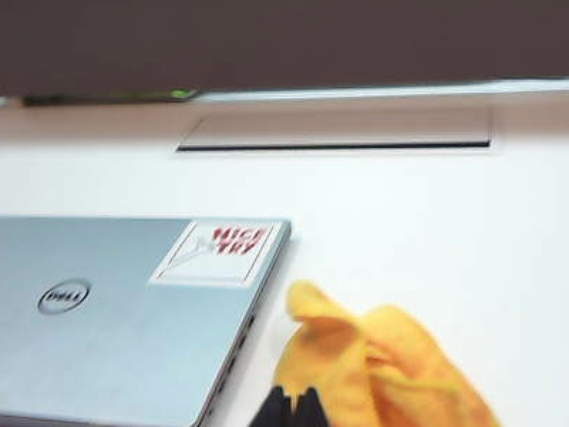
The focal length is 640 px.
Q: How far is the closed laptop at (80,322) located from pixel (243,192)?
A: Close to 22.2 cm.
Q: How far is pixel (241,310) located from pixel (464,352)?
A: Close to 16.9 cm.
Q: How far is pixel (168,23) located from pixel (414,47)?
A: Close to 31.8 cm.
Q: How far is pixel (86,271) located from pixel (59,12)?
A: Close to 44.4 cm.
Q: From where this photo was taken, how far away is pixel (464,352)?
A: Estimated at 45.4 cm.
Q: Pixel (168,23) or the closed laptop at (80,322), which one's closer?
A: the closed laptop at (80,322)
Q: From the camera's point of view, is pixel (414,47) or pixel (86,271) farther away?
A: Pixel (414,47) is farther.
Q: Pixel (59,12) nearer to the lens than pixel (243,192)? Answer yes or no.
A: No.
